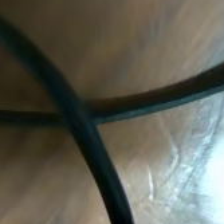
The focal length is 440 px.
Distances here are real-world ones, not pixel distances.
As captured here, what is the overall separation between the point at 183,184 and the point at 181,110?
23 mm

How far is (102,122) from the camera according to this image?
12.7 centimetres

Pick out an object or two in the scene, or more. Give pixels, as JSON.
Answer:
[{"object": "black cable", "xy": [20, 39]}]

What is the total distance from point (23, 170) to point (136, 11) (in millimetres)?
58

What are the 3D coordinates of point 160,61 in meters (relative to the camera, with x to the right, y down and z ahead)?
(0.014, -0.014, 0.121)

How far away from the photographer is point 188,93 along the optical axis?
4.82 inches

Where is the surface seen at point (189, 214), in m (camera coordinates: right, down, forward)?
(0.024, 0.031, 0.133)

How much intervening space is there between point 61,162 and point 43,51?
0.110ft

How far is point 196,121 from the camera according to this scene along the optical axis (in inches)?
4.90

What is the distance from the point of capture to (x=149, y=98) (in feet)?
0.41

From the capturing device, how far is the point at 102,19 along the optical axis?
0.392 feet

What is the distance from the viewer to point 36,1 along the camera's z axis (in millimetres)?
120

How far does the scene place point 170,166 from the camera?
129mm

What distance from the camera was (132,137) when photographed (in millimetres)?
128
